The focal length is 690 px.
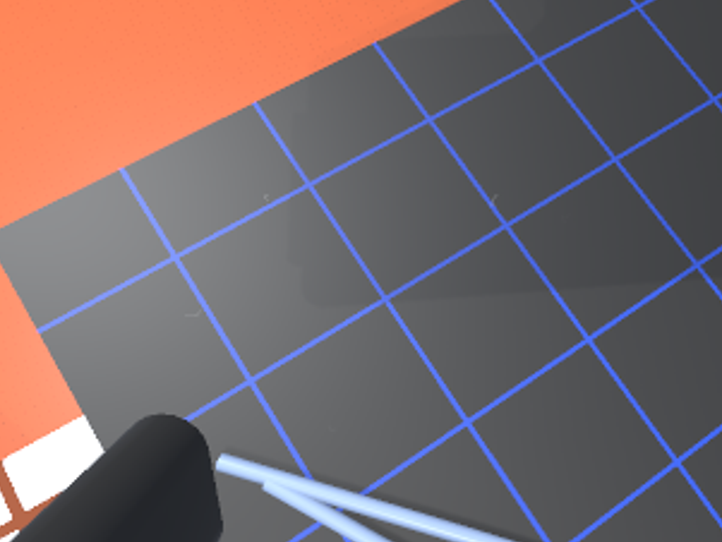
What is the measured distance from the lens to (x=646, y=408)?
208 millimetres

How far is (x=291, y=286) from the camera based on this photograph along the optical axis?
0.23 meters

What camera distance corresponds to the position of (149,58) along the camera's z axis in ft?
4.45

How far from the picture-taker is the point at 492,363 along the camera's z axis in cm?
21.9

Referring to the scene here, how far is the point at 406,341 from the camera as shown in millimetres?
225
